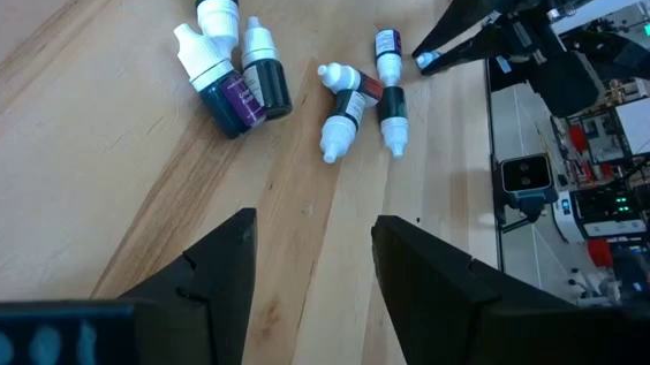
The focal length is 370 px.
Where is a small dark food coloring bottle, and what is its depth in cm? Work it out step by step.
Position in the image: (392, 105)
Edge pixels: (389, 86), (397, 157)
Size in the image = √((397 − 389)² + (157 − 86)²) = 71 px
Actual size ≈ 3.7 cm
Depth = focal length × actual size ÷ size in the image = 370 × 3.7 ÷ 71 = 19.3 cm
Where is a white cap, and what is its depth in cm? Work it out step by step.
Position in the image: (218, 15)
Edge pixels: (201, 27), (237, 27)
Size in the image = 237 − 201 = 36 px
Actual size ≈ 1.2 cm
Depth = focal length × actual size ÷ size in the image = 370 × 1.2 ÷ 36 = 12.3 cm
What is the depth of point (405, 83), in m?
0.230
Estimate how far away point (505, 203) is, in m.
0.239
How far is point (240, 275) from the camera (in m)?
0.081
